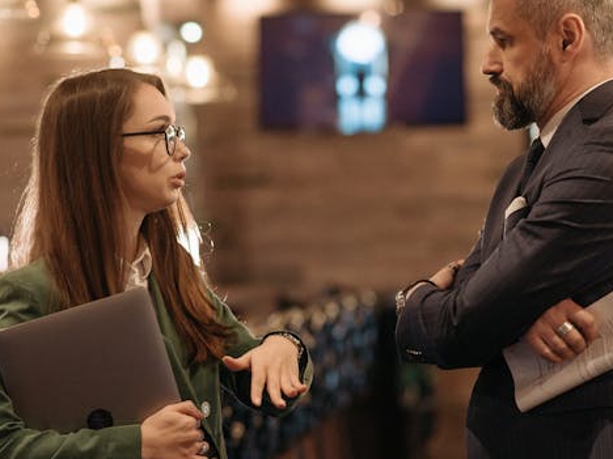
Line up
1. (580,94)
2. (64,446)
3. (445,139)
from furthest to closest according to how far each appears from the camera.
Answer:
1. (445,139)
2. (580,94)
3. (64,446)

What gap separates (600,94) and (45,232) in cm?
86

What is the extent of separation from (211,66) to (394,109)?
1.34 m

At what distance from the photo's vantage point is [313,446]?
603 centimetres

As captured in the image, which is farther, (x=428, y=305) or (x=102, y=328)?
(x=428, y=305)

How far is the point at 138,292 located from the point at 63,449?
228 mm

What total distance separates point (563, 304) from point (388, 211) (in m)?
6.50

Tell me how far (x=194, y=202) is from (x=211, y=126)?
0.59 metres

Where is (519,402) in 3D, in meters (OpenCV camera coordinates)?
(0.31, 0.25, 1.99)

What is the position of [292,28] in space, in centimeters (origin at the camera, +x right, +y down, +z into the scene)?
(-9, -126, 845)

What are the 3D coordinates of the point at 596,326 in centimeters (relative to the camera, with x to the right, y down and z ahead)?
(41, 14, 194)

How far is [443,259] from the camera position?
8.31 metres

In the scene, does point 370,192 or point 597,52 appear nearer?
point 597,52

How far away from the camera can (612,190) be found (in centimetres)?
194

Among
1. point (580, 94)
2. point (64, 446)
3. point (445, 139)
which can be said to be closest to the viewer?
point (64, 446)

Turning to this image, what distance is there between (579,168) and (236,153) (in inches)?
260

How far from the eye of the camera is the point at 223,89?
7.71 meters

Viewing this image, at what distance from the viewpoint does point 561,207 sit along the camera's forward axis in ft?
6.39

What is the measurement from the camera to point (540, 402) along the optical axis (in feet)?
6.49

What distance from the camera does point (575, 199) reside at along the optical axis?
6.37ft

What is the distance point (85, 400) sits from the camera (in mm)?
1794

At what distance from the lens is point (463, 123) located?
8.29 metres

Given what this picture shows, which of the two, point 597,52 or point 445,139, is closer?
point 597,52
